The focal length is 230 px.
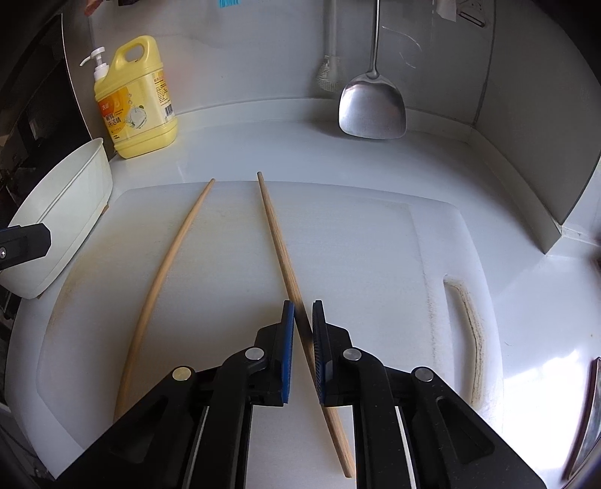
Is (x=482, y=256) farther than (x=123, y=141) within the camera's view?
No

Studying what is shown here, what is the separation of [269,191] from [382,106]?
0.660 feet

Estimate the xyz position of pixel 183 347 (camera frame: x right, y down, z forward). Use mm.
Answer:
(-71, 54, 118)

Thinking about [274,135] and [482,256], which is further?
[274,135]

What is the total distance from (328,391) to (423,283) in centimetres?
10.8

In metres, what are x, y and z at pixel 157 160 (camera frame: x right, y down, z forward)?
(-0.227, -0.152, 0.289)

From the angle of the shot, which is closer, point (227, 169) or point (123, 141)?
point (227, 169)

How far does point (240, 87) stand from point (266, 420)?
43.2 cm

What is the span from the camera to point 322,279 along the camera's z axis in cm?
14.4

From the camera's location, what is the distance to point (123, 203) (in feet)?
0.691

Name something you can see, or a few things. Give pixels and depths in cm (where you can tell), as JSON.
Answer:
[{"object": "white cutting board", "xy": [376, 263], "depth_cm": 15.0}, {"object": "grey wall panel", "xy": [545, 132]}]

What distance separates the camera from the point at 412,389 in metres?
0.062

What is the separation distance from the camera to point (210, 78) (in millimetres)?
284

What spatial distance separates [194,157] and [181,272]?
20.6cm

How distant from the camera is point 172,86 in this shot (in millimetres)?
284

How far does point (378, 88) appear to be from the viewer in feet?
0.762

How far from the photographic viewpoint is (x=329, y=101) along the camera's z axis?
30.9 cm

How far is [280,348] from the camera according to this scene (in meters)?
0.084
